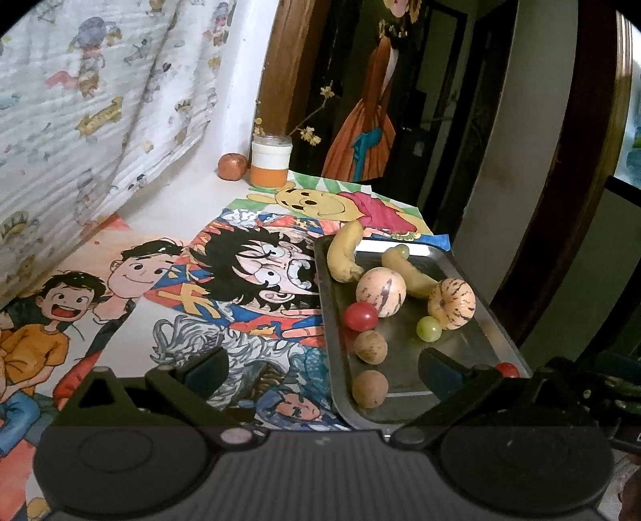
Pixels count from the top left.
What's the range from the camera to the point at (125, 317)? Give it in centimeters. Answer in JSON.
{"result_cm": 22.5}

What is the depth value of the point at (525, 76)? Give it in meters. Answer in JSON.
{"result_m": 0.978}

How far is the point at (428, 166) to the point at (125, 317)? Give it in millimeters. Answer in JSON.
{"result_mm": 2513}

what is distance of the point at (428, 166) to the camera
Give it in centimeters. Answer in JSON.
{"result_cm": 227.7}

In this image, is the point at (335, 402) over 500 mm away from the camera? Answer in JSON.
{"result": false}

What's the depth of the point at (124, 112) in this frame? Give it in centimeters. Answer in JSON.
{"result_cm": 24.4}

